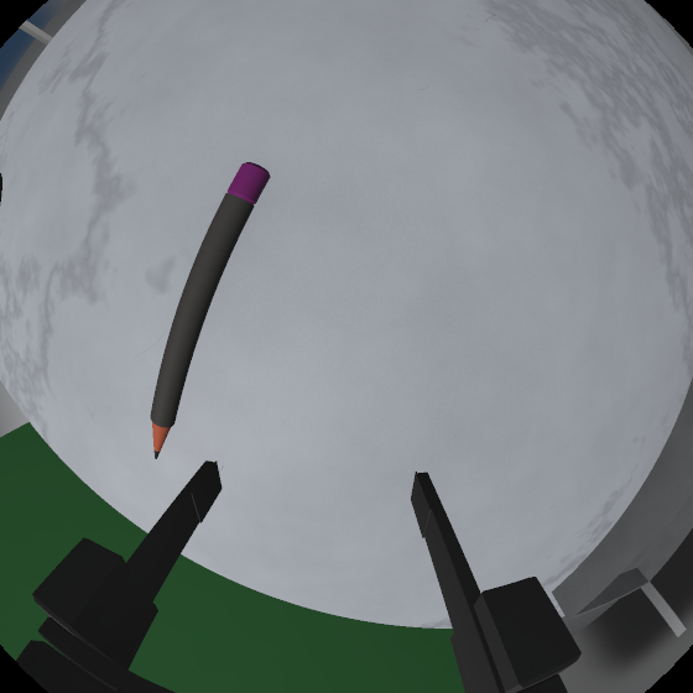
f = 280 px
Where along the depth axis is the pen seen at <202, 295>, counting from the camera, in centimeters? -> roughly 7.9 centimeters
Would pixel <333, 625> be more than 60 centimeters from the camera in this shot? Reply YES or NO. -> NO
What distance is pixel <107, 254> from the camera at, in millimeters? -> roughly 84 millimeters
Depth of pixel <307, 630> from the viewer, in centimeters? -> roughly 28.3 centimeters
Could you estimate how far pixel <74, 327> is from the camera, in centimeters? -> roughly 9.0 centimeters
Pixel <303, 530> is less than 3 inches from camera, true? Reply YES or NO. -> NO
